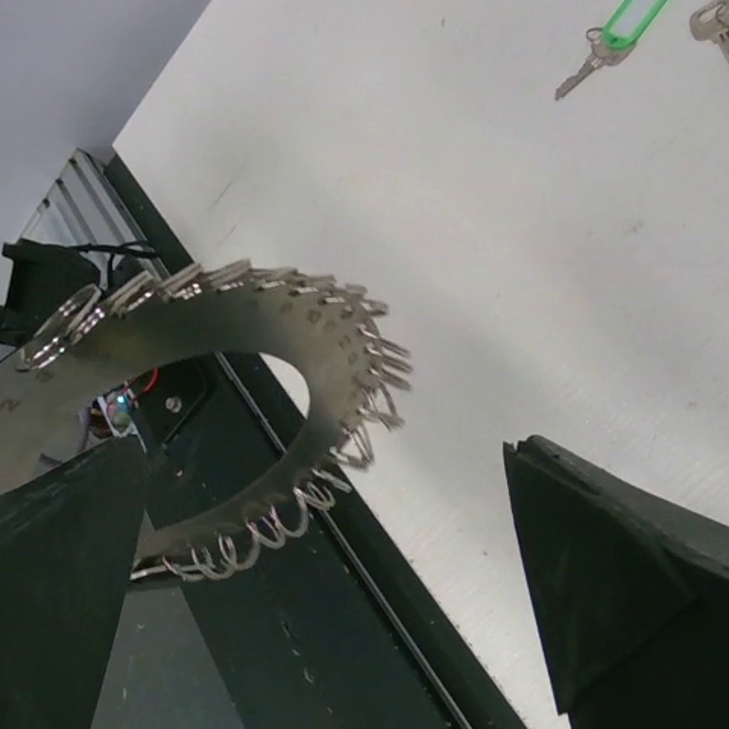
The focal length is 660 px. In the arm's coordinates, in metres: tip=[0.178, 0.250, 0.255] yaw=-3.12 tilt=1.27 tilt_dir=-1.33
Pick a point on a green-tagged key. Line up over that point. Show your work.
Green-tagged key: pixel (602, 46)
Where the gripper would land: (602, 521)
Error right in the picture ≈ 0.037 m
Error up in the picture ≈ 0.283 m
Picture right, in the arm's axes = (cos(yaw), sin(yaw)) = (cos(-3.12), sin(-3.12)) = (-1.000, -0.022)
Picture up, in the arm's axes = (-sin(yaw), cos(yaw)) = (0.022, -1.000)
Move = error right × picture right + error up × picture up = 0.037 × (-1.000, -0.022) + 0.283 × (0.022, -1.000) = (-0.031, -0.284) m
Goal = tip + move = (0.178, 0.250) + (-0.031, -0.284) = (0.147, -0.034) m
Distance to move = √((-0.031)² + (-0.284)²) = 0.286 m
Lined up already (within 0.02 m)? 0.286 ≥ 0.02, so no
